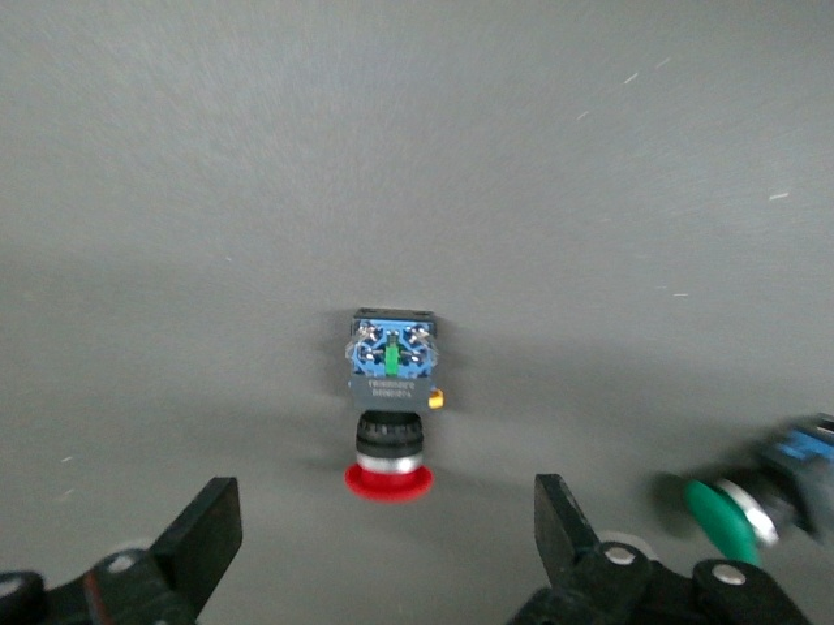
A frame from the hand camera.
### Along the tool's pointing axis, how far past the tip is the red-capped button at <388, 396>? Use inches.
1.6

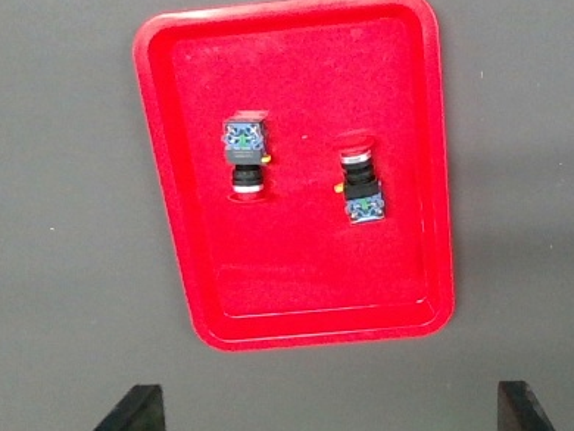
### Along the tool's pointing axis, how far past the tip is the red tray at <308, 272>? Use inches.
16.6

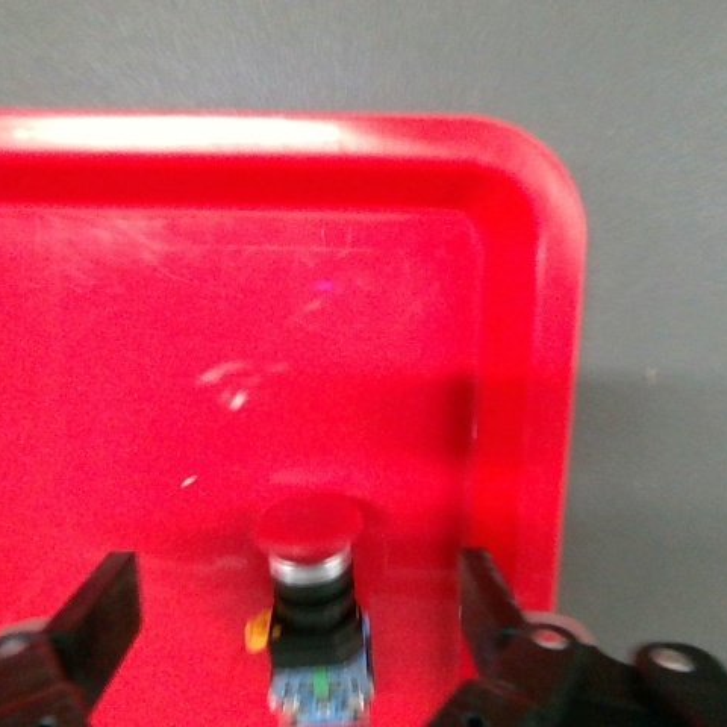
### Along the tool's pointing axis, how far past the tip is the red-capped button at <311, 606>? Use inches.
1.2

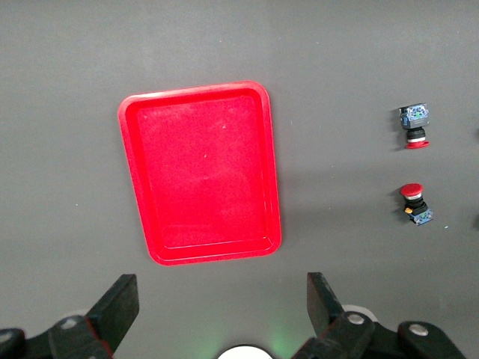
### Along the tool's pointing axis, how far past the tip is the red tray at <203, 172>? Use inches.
15.8

